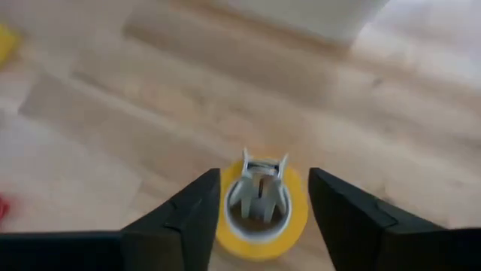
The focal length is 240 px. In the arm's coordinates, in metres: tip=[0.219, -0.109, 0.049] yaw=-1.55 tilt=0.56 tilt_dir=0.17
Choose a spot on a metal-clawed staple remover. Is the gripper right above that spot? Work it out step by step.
Metal-clawed staple remover: pixel (259, 189)
Spot straight below the gripper: (269, 178)
Error right in the image ≈ -0.006 m
Error up in the image ≈ -0.007 m
Image right, in the arm's axes = (cos(yaw), sin(yaw)) = (cos(-1.55), sin(-1.55)) = (0.021, -1.000)
Image up, in the arm's axes = (-sin(yaw), cos(yaw)) = (1.000, 0.021)
Move = error right × image right + error up × image up = -0.006 × (0.021, -1.000) + (-0.007) × (1.000, 0.021) = (-0.007, 0.006) m
Target = tip + move = (0.219, -0.109) + (-0.007, 0.006) = (0.212, -0.103) m
Distance to move = √((-0.007)² + 0.006²) = 0.009 m
Lined up (within 0.02 m)? 0.009 < 0.02, so yes
